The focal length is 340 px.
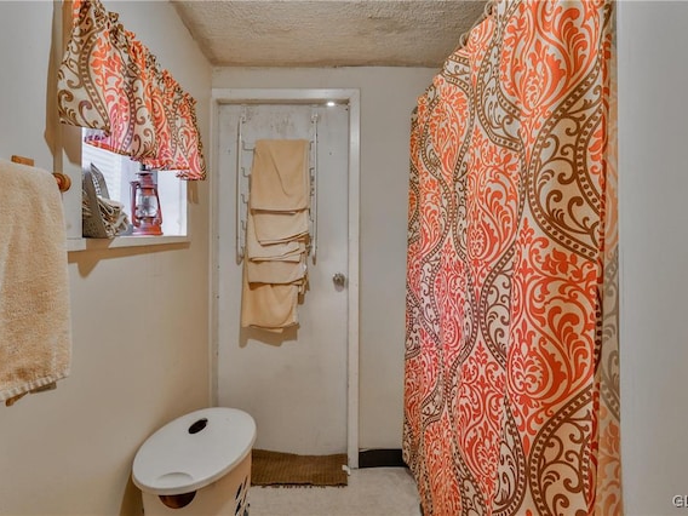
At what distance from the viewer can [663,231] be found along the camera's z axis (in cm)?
36

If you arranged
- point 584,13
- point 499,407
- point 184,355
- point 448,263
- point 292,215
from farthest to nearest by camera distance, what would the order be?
point 292,215
point 184,355
point 448,263
point 499,407
point 584,13

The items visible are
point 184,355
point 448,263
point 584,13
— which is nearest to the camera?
point 584,13

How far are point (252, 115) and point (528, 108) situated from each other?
1.49 m

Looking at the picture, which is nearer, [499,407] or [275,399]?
[499,407]

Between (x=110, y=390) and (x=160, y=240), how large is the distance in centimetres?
52

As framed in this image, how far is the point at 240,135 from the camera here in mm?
1833

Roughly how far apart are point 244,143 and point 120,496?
62.5 inches

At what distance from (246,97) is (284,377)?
1.51m

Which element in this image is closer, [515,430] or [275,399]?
[515,430]

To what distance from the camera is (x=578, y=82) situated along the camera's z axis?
67 cm

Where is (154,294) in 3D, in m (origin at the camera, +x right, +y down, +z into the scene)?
(-0.69, 0.13, 1.22)

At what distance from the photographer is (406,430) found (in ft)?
5.67

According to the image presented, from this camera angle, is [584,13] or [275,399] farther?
[275,399]

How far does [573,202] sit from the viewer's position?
26.7 inches

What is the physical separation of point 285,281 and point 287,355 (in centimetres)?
43

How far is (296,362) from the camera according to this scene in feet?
6.19

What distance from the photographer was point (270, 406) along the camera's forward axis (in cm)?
188

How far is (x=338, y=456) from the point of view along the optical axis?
1871mm

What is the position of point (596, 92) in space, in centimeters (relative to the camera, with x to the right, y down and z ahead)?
(46, -30, 66)

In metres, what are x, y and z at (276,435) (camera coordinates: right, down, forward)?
(-0.37, 0.98, 1.88)

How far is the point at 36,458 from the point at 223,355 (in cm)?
115

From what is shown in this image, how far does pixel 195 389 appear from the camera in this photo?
1.63 metres
